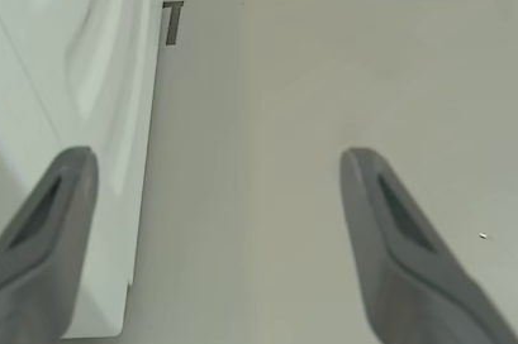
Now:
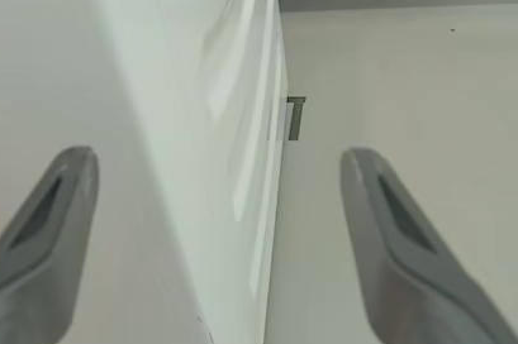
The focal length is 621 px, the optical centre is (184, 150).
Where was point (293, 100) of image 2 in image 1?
[169, 5]
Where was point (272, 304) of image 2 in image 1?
[150, 207]
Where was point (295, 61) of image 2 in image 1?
out of view
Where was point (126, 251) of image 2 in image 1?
out of view
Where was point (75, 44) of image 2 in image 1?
out of view
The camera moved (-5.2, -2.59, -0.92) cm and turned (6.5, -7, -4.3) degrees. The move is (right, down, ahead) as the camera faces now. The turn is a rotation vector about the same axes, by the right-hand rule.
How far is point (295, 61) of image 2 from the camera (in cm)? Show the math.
In image 1: out of view, so can't triangulate
Depth by eye ~ 87.3 cm
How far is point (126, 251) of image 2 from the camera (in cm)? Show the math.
In image 1: out of view, so can't triangulate
Depth by eye ~ 31.4 cm
